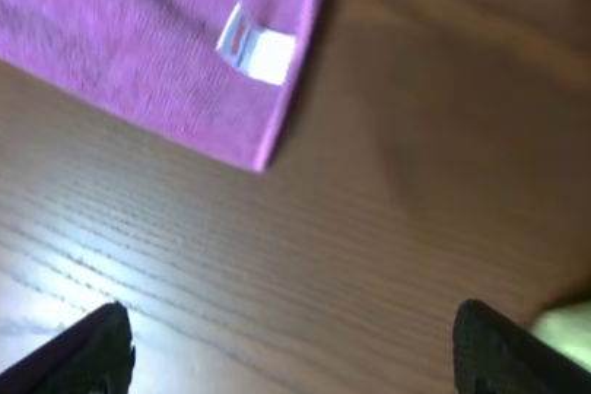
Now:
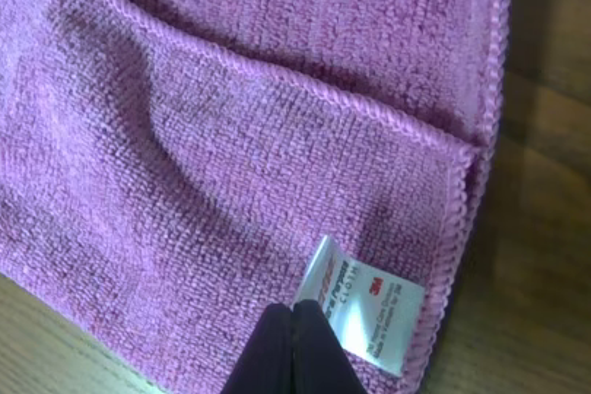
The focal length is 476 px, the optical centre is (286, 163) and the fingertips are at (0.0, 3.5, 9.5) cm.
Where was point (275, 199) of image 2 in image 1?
out of view
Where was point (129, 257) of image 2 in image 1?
[112, 35]
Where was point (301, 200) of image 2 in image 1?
out of view
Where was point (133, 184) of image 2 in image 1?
out of view
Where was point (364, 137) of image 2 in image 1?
out of view
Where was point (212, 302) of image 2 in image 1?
[174, 51]
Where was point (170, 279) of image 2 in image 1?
[145, 41]
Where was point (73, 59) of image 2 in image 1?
out of view
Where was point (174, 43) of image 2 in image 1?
out of view
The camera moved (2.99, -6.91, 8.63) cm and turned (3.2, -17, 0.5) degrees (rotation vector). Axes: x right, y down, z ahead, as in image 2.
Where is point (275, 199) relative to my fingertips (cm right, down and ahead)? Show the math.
Same point in image 1: out of view, so can't triangulate
Depth by eye ≈ 12.0 cm
Right of the camera = (x - centre x) × depth / focal length = (275 - 286) × 12.0 / 476 = -0.3 cm
Down from the camera = (y - centre y) × depth / focal length = (199 - 163) × 12.0 / 476 = 0.9 cm
From the fingertips = (right, down, depth) - fingertips = (-0.3, 0.9, 12.0) - (0.0, 3.5, 9.5) = (-0.3, -2.6, 2.5) cm
Between the fingers? no
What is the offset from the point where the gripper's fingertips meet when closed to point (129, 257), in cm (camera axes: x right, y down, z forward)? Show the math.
Same point in image 1: (112, 35)
Lens distortion: small
Without the rotation = (112, 35) rotated by (-3.2, 17, -0.5) degrees = (261, 71)
Parallax in y = 71 - 257 = -186 px
Pixels from centre = 71 - 163 = -92 px
Depth = (focal length × move down - pixels from centre × move ahead) / parallax = (476 × (-6.91) - (-92) × 8.63) / (-186) = (-3289.16 - (-793.96)) / (-186) = -2495.2 / (-186) = 13.4 cm
Right of the camera = (x - centre x) × depth / focal length = (129 - 286) × 13.4 / 476 = -4.4 cm
Down from the camera = (y - centre y) × depth / focal length = (257 - 163) × 13.4 / 476 = 2.6 cm
From the fingertips = (right, down, depth) - fingertips = (-4.4, 2.6, 13.4) - (0.0, 3.5, 9.5) = (-4.4, -0.9, 3.9) cm
Between the fingers? no
